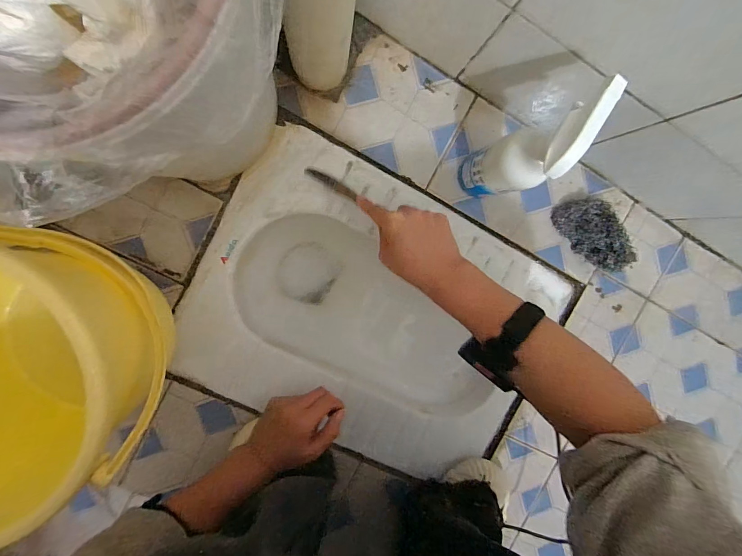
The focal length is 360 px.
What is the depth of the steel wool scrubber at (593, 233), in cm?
53.3
